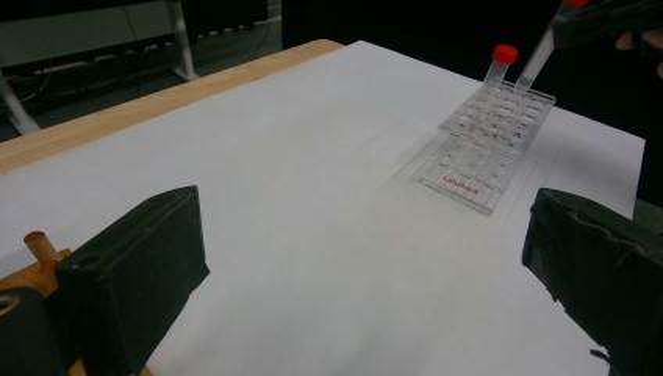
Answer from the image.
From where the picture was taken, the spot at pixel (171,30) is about 167.8cm away.
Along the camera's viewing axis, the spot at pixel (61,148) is 39.3cm out.
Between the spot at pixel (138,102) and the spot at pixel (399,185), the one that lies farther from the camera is the spot at pixel (138,102).
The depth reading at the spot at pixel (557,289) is 8.1cm.
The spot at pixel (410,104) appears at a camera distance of 50.5cm.
